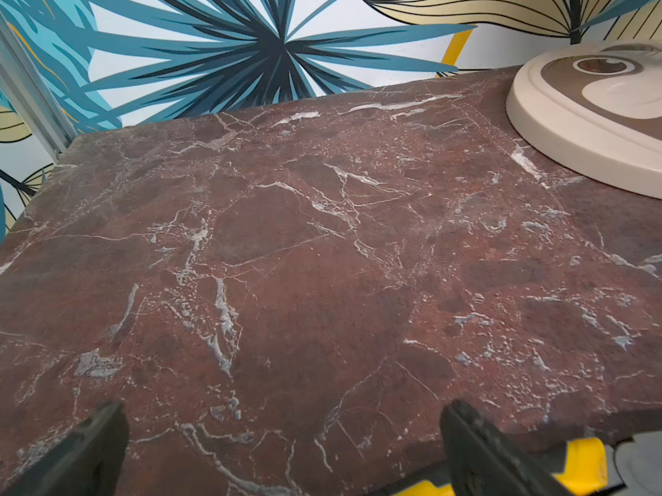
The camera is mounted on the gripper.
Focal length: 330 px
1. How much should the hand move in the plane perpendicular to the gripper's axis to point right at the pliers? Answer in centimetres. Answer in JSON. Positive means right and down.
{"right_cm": 14.2, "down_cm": 4.8}
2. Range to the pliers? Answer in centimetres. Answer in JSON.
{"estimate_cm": 12.5}
